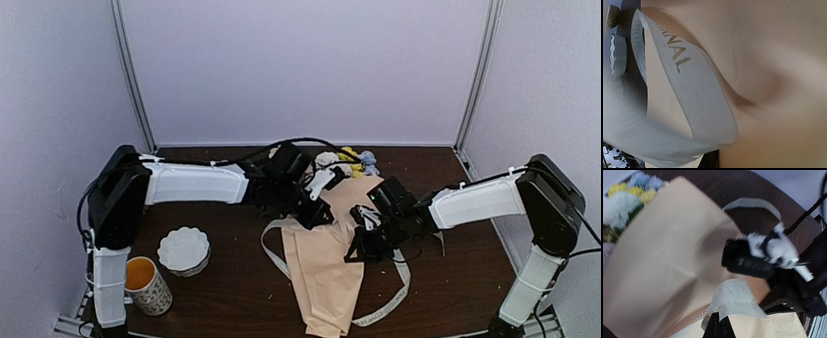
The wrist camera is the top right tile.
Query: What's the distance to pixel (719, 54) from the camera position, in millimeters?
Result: 104 millimeters
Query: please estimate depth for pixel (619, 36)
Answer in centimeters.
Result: 24.9 centimeters
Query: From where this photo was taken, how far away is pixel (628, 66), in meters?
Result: 0.269 meters
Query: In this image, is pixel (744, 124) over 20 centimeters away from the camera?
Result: no
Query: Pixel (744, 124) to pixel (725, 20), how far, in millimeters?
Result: 93 millimeters
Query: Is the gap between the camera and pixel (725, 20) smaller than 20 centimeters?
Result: yes
